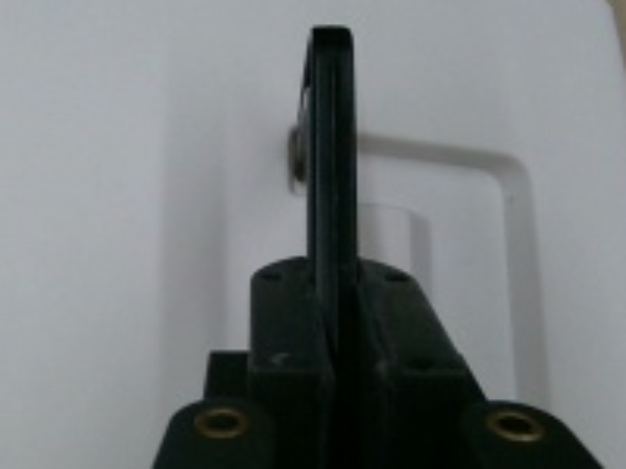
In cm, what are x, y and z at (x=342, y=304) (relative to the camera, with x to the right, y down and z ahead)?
(0.4, 0.9, 9.1)

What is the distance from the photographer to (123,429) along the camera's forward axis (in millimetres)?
99

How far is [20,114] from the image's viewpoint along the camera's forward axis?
118 millimetres

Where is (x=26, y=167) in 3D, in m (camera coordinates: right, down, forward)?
(-0.049, -0.012, 0.114)

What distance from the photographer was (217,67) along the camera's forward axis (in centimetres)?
14.2

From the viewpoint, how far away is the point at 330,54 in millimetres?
98

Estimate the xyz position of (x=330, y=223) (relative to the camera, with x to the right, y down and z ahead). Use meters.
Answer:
(0.002, -0.001, 0.093)

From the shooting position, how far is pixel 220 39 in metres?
0.146

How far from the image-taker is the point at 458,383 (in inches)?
2.82

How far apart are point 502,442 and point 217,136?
0.087m

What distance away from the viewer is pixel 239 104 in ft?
0.458

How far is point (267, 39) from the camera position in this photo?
5.92 inches

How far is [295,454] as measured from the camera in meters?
0.073

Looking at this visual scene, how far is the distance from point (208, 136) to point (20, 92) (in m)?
0.035
